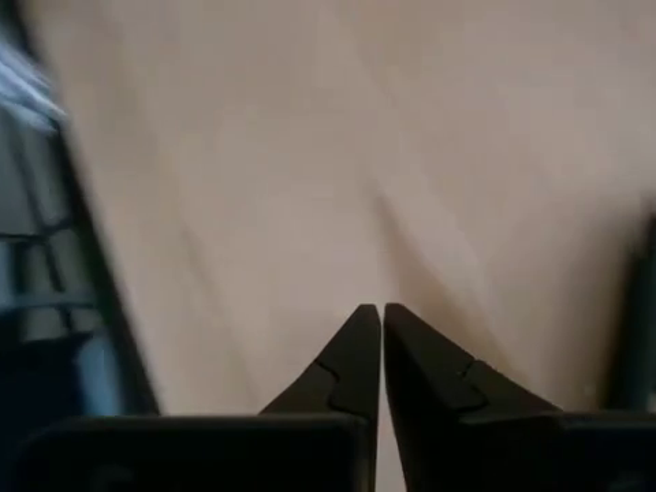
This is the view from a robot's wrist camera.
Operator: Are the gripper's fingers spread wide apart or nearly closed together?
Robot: Nearly closed together
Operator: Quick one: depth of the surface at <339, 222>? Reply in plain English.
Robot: The surface at <339, 222> sits about 13.2 cm away.
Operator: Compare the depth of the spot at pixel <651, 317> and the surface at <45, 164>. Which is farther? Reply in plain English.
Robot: The surface at <45, 164> is more distant.
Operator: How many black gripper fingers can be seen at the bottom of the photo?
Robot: There are two black gripper fingers.
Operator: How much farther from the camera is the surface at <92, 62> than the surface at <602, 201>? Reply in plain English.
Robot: Around 9.8 cm, I think.
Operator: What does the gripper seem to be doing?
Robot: It seems to be moving over a pale wooden-looking surface, but the exact task isn't clear.
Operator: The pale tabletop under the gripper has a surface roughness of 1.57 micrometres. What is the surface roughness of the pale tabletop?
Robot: 1.57 micrometres
